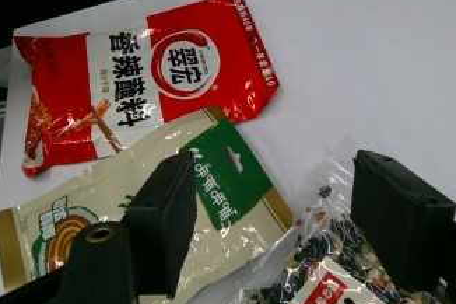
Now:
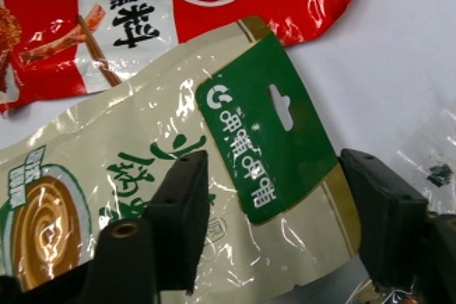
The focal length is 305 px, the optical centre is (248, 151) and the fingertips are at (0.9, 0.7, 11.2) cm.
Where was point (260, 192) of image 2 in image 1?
[223, 211]
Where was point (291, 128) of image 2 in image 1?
[242, 171]
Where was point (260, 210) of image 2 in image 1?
[224, 221]
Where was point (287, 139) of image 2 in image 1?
[239, 178]
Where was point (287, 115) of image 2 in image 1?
[238, 164]
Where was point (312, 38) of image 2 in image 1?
[250, 118]
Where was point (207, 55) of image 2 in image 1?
[185, 130]
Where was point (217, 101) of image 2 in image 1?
[193, 158]
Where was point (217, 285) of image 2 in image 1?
[198, 273]
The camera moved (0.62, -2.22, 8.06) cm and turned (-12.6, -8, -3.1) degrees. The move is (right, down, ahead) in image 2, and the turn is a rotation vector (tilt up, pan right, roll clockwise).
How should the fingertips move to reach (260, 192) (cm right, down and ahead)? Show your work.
Match in image 1: (223, 211)
Lens distortion: small
With the camera's turn undone = (223, 211) rotated by (12.6, 8, 3.1) degrees = (265, 143)
Parallax in y = 143 - 192 = -49 px
Pixels from centre = 143 - 151 = -8 px
Depth = (focal length · move down - pixels from centre · move ahead) / parallax = (305 · (-2.22) - (-8) · 8.06) / (-49) = (-677.1 - (-64.48)) / (-49) = -612.62 / (-49) = 12.5 cm
Right of the camera = (x - centre x) · depth / focal length = (260 - 248) · 12.5 / 305 = 0.5 cm
Down from the camera = (y - centre y) · depth / focal length = (192 - 151) · 12.5 / 305 = 1.7 cm
From the fingertips = (right, down, depth) - fingertips = (0.5, 1.7, 12.5) - (0.9, 0.7, 11.2) = (-0.4, 1.0, 1.3) cm
Would closing now pinch that exact spot? maybe
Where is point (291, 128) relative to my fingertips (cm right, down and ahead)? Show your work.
Match in image 1: (242, 171)
Lens distortion: small
With the camera's turn undone = (242, 171) rotated by (12.6, 8, 3.1) degrees = (286, 104)
Parallax in y = 104 - 128 = -24 px
Pixels from centre = 104 - 151 = -47 px
Depth = (focal length · move down - pixels from centre · move ahead) / parallax = (305 · (-2.22) - (-47) · 8.06) / (-24) = (-677.1 - (-378.82)) / (-24) = -298.28 / (-24) = 12.4 cm
Right of the camera = (x - centre x) · depth / focal length = (291 - 248) · 12.4 / 305 = 1.7 cm
Down from the camera = (y - centre y) · depth / focal length = (128 - 151) · 12.4 / 305 = -0.9 cm
From the fingertips = (right, down, depth) - fingertips = (1.7, -0.9, 12.4) - (0.9, 0.7, 11.2) = (0.8, -1.6, 1.2) cm
Would closing now pinch that exact spot? no
